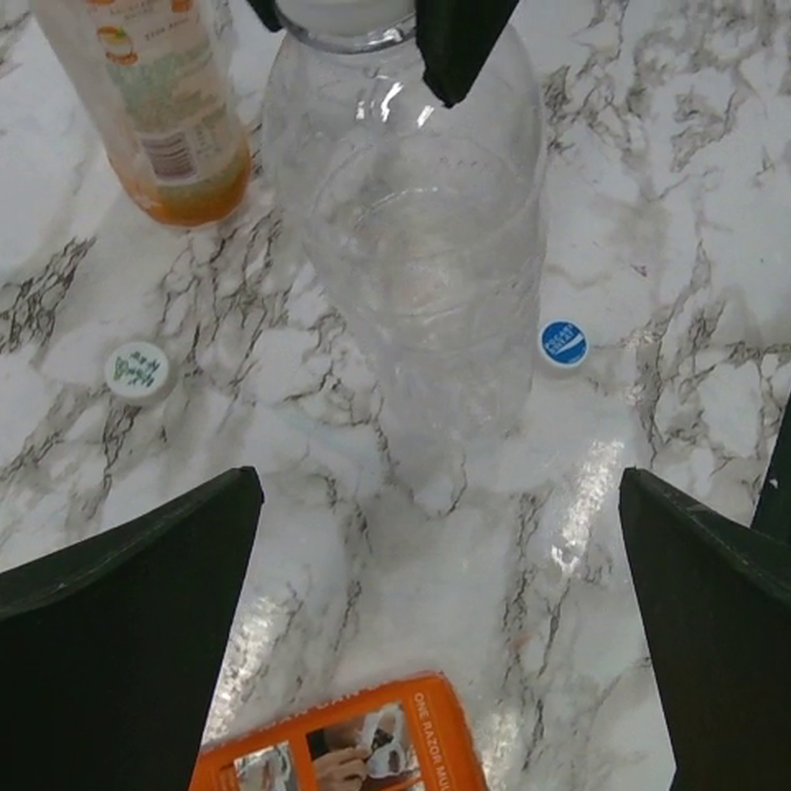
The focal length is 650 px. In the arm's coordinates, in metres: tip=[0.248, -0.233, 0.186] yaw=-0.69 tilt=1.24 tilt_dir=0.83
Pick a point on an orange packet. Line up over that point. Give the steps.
Orange packet: at (391, 737)
Spot straight below the gripper: (397, 569)
Gap right in the image ≈ -0.001 m
Gap up in the image ≈ -0.070 m
Image right, in the arm's axes = (cos(yaw), sin(yaw)) = (cos(-0.69), sin(-0.69)) = (0.771, -0.637)
Image up, in the arm's axes = (-sin(yaw), cos(yaw)) = (0.637, 0.771)
Move = gap right × image right + gap up × image up = -0.001 × (0.771, -0.637) + (-0.070) × (0.637, 0.771) = (-0.045, -0.053) m
Goal = tip + move = (0.248, -0.233) + (-0.045, -0.053) = (0.203, -0.286) m
Length of the move = √((-0.045)² + (-0.053)²) = 0.070 m
Lined up before moving (within 0.02 m)? 0.070 ≥ 0.02, so no
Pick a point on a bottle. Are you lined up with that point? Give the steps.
Bottle: at (139, 61)
Spot straight below the gripper: (397, 569)
Gap right in the image ≈ -0.107 m
Gap up in the image ≈ 0.167 m
Image right, in the arm's axes = (cos(yaw), sin(yaw)) = (cos(-0.69), sin(-0.69)) = (0.771, -0.637)
Image up, in the arm's axes = (-sin(yaw), cos(yaw)) = (0.637, 0.771)
Move = gap right × image right + gap up × image up = -0.107 × (0.771, -0.637) + 0.167 × (0.637, 0.771) = (0.024, 0.197) m
Goal = tip + move = (0.248, -0.233) + (0.024, 0.197) = (0.272, -0.036) m
Length of the move = √(0.024² + 0.197²) = 0.198 m
Lined up (within 0.02 m)? 0.198 ≥ 0.02, so no
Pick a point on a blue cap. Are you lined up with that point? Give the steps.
Blue cap: at (564, 345)
Spot straight below the gripper: (397, 569)
Gap right in the image ≈ 0.083 m
Gap up in the image ≈ 0.114 m
Image right, in the arm's axes = (cos(yaw), sin(yaw)) = (cos(-0.69), sin(-0.69)) = (0.771, -0.637)
Image up, in the arm's axes = (-sin(yaw), cos(yaw)) = (0.637, 0.771)
Move = gap right × image right + gap up × image up = 0.083 × (0.771, -0.637) + 0.114 × (0.637, 0.771) = (0.137, 0.035) m
Goal = tip + move = (0.248, -0.233) + (0.137, 0.035) = (0.385, -0.198) m
Length of the move = √(0.137² + 0.035²) = 0.141 m
Lined up (within 0.02 m)? 0.141 ≥ 0.02, so no
